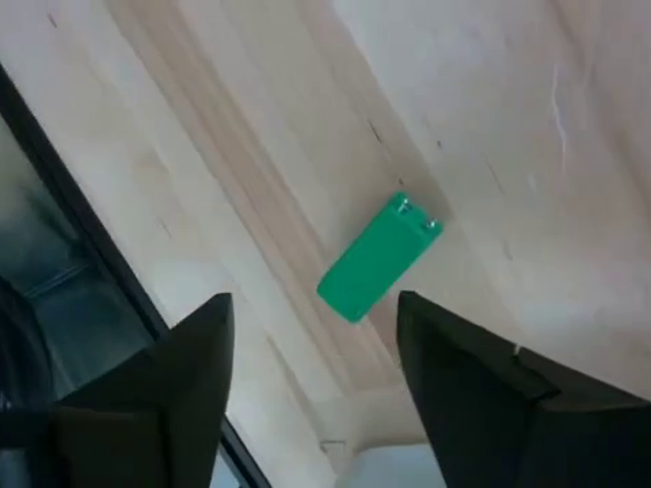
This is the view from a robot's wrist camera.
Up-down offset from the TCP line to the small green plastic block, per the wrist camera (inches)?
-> Up: 0.5 inches
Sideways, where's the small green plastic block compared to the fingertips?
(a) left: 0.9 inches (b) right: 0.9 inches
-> (b) right: 0.9 inches
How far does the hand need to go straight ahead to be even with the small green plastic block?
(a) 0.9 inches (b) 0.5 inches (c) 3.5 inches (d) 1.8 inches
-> (a) 0.9 inches
